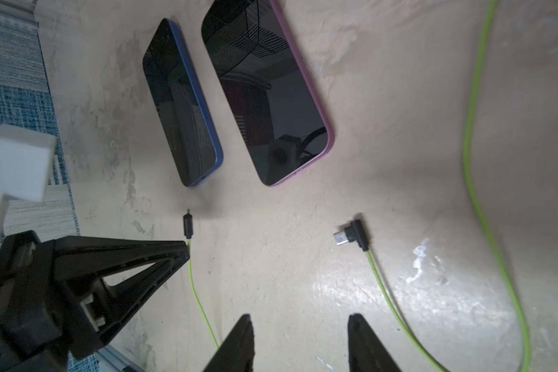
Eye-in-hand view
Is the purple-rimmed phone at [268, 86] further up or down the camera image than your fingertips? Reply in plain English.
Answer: In the camera image, the purple-rimmed phone at [268, 86] appears further up.
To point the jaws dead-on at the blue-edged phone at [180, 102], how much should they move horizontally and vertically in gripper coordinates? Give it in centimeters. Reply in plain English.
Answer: To line the gripper up with the blue-edged phone at [180, 102] in its own frame, it should move 13.0 centimeters to the left and 6.7 centimeters up.
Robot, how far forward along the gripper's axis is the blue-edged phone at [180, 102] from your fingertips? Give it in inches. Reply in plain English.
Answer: The remaining forward travel before the fingers are even with the blue-edged phone at [180, 102] is 7.6 inches.
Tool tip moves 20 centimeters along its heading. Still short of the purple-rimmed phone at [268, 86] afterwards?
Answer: no
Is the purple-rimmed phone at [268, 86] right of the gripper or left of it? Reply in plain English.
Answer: The side of the gripper that the purple-rimmed phone at [268, 86] is on is the left.
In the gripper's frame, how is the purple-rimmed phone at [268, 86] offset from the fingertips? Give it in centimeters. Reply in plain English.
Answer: In the end effector's own frame, reaching the purple-rimmed phone at [268, 86] takes a move of 2.7 centimeters to the left, 8.3 centimeters up and 13.2 centimeters forward.
